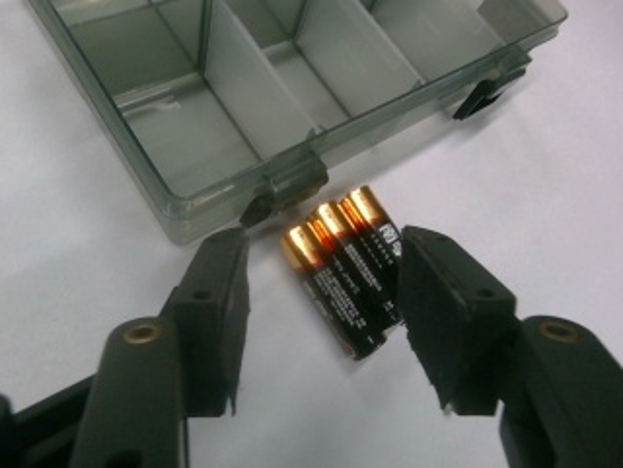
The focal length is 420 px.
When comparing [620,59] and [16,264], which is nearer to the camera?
[16,264]

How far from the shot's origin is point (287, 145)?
14.5 cm

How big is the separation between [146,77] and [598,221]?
21.8 centimetres

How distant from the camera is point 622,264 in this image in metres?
0.21

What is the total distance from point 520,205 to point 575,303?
0.159ft

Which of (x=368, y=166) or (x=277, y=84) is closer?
(x=277, y=84)

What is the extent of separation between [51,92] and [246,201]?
87 millimetres

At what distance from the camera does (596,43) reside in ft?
0.89

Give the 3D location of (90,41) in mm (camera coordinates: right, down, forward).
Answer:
(-68, -59, 125)

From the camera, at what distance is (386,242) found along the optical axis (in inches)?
6.10

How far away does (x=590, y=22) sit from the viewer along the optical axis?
280 millimetres

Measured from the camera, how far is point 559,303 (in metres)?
0.19

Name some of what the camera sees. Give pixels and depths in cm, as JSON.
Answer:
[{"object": "organizer box", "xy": [191, 125], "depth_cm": 16.2}]

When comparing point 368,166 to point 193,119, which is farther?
point 368,166

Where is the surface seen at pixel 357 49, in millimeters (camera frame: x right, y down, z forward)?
(18, -72, 166)

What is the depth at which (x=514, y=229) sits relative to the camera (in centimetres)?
19.7

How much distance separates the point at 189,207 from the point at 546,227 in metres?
0.17

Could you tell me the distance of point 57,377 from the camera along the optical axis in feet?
0.40
